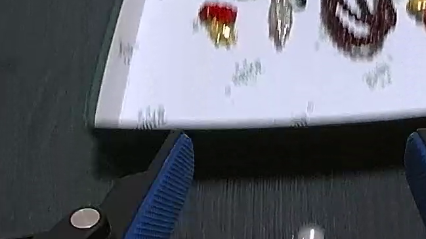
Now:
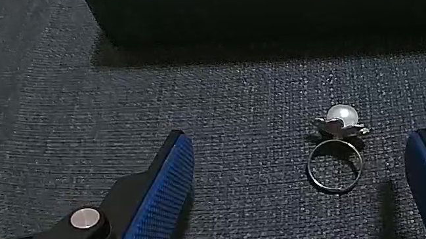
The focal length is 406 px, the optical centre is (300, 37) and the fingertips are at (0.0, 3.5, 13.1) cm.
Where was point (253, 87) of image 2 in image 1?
[234, 208]
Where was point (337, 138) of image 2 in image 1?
out of view
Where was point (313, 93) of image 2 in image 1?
[287, 215]
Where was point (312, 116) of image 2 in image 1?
[285, 235]
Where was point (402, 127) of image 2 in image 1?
out of view
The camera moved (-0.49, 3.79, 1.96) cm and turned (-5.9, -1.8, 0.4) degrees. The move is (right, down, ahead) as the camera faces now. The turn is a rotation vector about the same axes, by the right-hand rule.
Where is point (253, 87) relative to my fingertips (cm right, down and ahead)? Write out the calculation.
Match in image 1: (234, 208)
Lens distortion: too large to triangulate
Depth by eye ≈ 15.3 cm
Right of the camera = (x - centre x) × depth / focal length = (253 - 300) × 15.3 / 406 = -1.8 cm
Down from the camera = (y - centre y) × depth / focal length = (87 - 37) × 15.3 / 406 = 1.9 cm
From the fingertips = (right, down, depth) - fingertips = (-1.8, 1.9, 15.3) - (0.0, 3.5, 13.1) = (-1.8, -1.6, 2.2) cm
Would closing now pinch that exact spot? no
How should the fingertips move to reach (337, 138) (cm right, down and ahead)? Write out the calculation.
Match in image 1: out of view, so can't triangulate
Depth by eye ≈ 13.7 cm
Right of the camera = (x - centre x) × depth / focal length = (337 - 300) × 13.7 / 406 = 1.2 cm
Down from the camera = (y - centre y) × depth / focal length = (138 - 37) × 13.7 / 406 = 3.4 cm
From the fingertips = (right, down, depth) - fingertips = (1.2, 3.4, 13.7) - (0.0, 3.5, 13.1) = (1.2, -0.1, 0.6) cm
Would closing now pinch that exact spot? maybe
